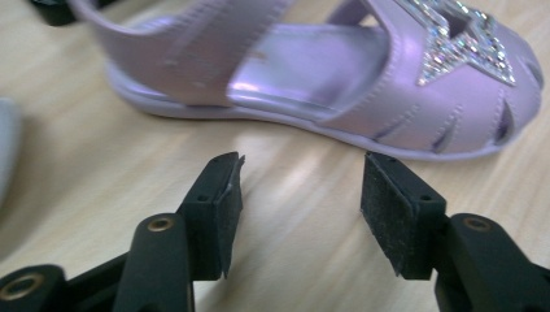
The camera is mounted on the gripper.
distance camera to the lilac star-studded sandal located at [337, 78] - 124 mm
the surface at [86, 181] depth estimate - 117 mm
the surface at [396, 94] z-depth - 103 mm
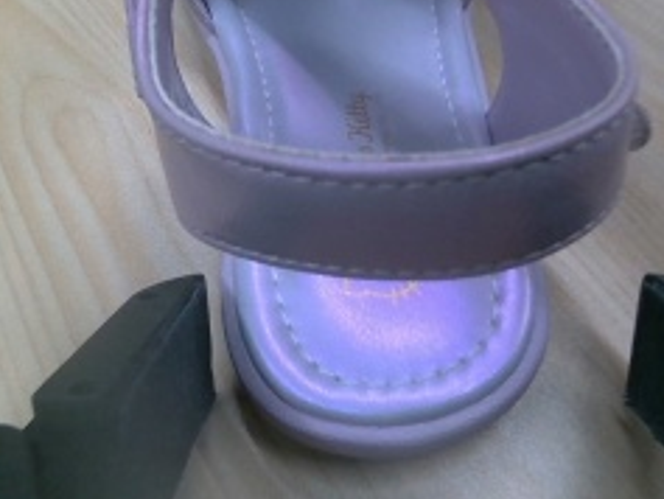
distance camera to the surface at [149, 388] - 69 mm
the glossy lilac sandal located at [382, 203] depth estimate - 59 mm
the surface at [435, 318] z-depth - 96 mm
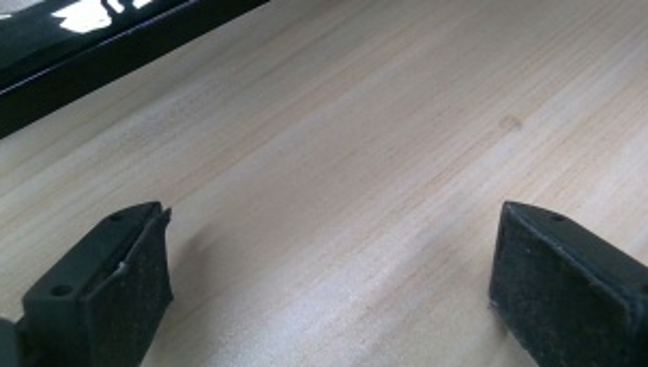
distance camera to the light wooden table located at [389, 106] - 135 mm
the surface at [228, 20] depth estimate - 147 mm
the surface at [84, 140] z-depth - 121 mm
